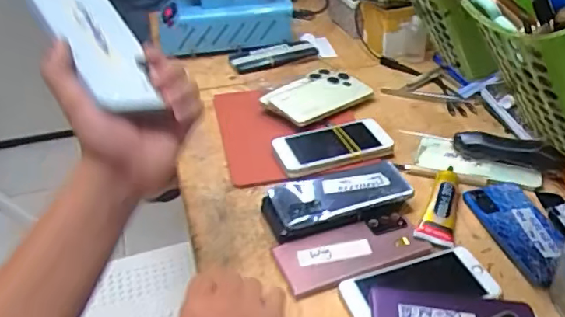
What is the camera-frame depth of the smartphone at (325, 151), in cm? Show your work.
Edge pixels: (277, 160), (391, 137)
Real size parallel to the image plane ~ 15.9 cm
Apparent size = sqrt((391 - 277)**2 + (160 - 137)**2) = 116 px
Focal length ~ 560 px
Depth = focal length * real size / apparent size = 560 * 15.9 / 116 = 76.8 cm
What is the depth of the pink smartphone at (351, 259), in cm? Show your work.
Edge pixels: (280, 272), (412, 226)
Real size parallel to the image plane ~ 15.3 cm
Apparent size = sqrt((412 - 280)**2 + (272 - 226)**2) = 140 px
Depth = focal length * real size / apparent size = 560 * 15.3 / 140 = 61.2 cm
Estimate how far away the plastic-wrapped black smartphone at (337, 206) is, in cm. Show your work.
Edge pixels: (263, 217), (404, 177)
Real size parallel to the image plane ~ 17.7 cm
Apparent size = sqrt((404 - 263)**2 + (217 - 177)**2) = 147 px
Depth = focal length * real size / apparent size = 560 * 17.7 / 147 = 67.4 cm
